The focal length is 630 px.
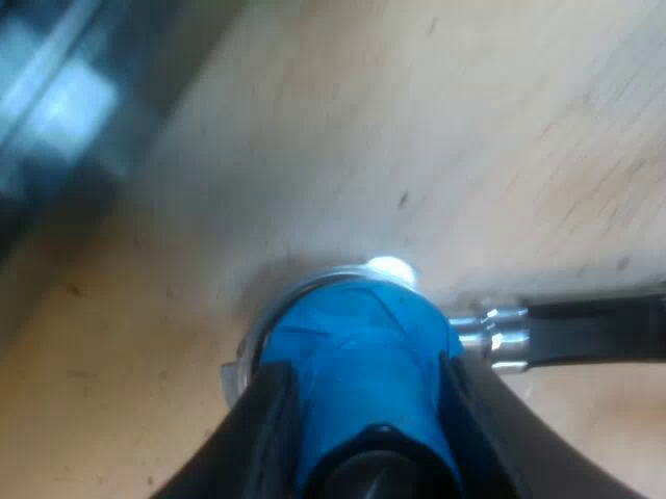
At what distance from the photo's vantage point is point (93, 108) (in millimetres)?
153

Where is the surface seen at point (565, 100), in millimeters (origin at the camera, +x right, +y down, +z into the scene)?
(80, -59, 228)

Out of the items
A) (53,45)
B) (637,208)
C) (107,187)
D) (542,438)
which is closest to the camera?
(542,438)

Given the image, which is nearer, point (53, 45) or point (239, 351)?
point (53, 45)

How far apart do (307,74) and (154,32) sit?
67 millimetres

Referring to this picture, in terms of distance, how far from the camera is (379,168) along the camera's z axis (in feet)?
0.705

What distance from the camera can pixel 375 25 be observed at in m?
0.214

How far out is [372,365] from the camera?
113 mm

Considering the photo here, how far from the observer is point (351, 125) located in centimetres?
21.3

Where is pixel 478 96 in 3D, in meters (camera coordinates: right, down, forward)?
(0.048, -0.059, 0.222)

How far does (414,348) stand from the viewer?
0.131 metres

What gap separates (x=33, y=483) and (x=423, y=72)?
0.182m

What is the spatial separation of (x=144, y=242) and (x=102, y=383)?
45 mm

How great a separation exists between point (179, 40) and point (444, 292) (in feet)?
0.385

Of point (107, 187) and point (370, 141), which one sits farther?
point (370, 141)

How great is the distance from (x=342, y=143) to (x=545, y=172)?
74 millimetres

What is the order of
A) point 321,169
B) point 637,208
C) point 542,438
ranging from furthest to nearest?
point 637,208 → point 321,169 → point 542,438

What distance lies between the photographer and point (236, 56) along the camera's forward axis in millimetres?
205

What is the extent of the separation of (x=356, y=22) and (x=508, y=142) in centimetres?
6.7

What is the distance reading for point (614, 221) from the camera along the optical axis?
23.2 cm

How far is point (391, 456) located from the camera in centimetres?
8.5

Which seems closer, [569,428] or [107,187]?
[107,187]

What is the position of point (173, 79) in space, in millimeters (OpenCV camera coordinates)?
(-46, -51, 172)
